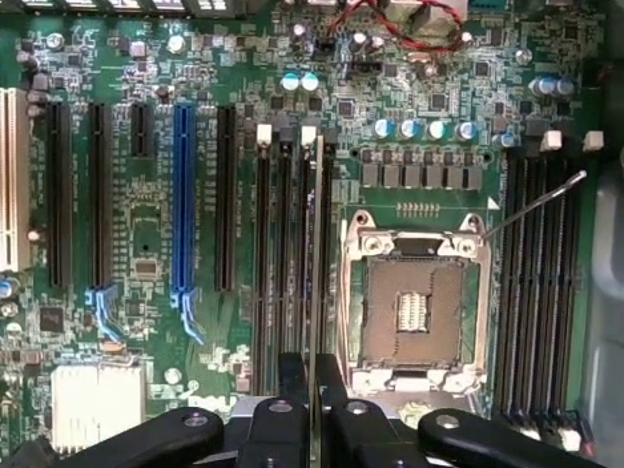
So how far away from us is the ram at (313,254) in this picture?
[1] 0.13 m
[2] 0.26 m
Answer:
[2]
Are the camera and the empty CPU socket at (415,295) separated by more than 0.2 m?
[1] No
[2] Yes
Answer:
[2]
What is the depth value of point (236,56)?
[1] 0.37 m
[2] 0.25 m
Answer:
[2]
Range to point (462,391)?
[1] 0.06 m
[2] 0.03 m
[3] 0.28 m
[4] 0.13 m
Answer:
[3]
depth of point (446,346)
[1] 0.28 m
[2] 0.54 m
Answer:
[1]
